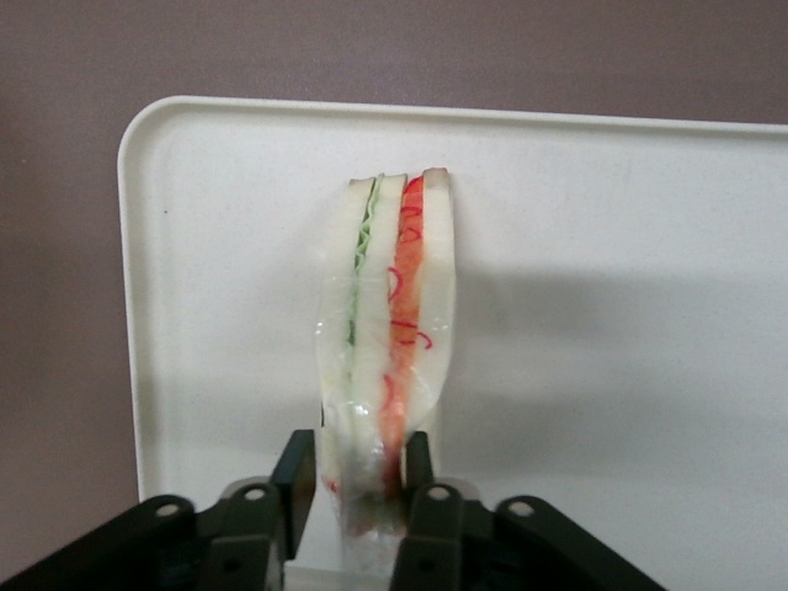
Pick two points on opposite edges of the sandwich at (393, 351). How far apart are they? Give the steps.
Physical size ≈ 4.5 cm
Edge pixels: (317, 349), (451, 354)
Size in pixels = √((451 − 317)² + (354 − 349)²) = 134 px
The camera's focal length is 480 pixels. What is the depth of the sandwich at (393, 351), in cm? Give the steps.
Distance from the camera = focal length × physical size / size in pixels = 480 × 4.5 / 134 = 16.1 cm
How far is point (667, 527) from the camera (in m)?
0.245
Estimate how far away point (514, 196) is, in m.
0.218
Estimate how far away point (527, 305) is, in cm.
22.8
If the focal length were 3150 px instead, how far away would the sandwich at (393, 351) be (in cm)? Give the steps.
Distance from the camera = focal length × physical size / size in pixels = 3150 × 4.5 / 134 = 105.8 cm
